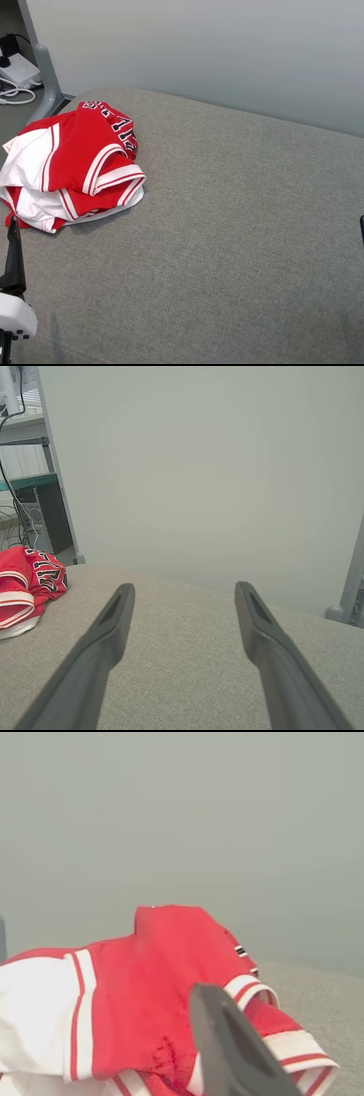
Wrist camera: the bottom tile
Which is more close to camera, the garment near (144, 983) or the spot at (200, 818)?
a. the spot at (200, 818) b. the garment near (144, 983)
b. the garment near (144, 983)

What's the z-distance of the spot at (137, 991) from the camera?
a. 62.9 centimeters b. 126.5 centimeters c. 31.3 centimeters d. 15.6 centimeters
c. 31.3 centimeters

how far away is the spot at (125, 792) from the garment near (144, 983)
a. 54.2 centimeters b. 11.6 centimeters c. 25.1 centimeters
a. 54.2 centimeters

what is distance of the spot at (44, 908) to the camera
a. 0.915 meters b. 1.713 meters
a. 0.915 meters

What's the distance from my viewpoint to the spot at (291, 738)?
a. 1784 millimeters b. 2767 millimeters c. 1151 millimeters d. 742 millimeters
d. 742 millimeters

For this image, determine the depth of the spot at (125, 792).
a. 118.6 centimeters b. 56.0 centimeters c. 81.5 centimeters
c. 81.5 centimeters

